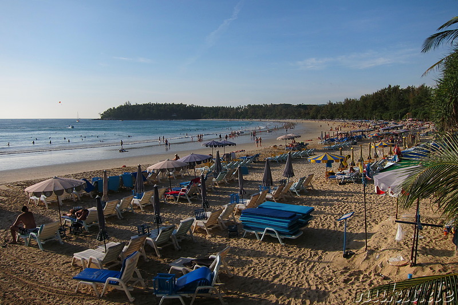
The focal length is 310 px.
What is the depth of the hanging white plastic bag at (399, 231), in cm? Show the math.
Edges: (400, 224), (397, 241)
True size ≈ 36.6 cm
Size in pixels = sqrt((400 - 397)^2 + (241 - 224)^2) = 17 px
Depth = focal length * true size / size in pixels = 310 * 36.6 / 17 = 667.4 cm
